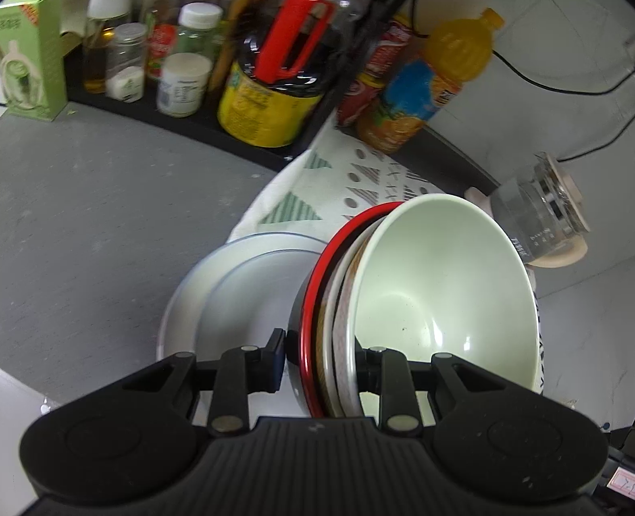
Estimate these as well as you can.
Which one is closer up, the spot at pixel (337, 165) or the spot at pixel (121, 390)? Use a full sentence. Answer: Out of the spot at pixel (337, 165) and the spot at pixel (121, 390), closest to the camera is the spot at pixel (121, 390).
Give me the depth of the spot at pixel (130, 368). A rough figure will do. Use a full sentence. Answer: The camera is separated from the spot at pixel (130, 368) by 19 centimeters.
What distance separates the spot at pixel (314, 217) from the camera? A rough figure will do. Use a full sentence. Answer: The camera depth at the spot at pixel (314, 217) is 32 centimeters.
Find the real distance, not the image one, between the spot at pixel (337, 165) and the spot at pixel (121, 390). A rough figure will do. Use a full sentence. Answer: Measured in 3D, the distance from the spot at pixel (337, 165) to the spot at pixel (121, 390) is 35 centimeters.
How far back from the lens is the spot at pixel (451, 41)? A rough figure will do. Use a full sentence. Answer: The picture puts the spot at pixel (451, 41) at a depth of 26 centimeters.
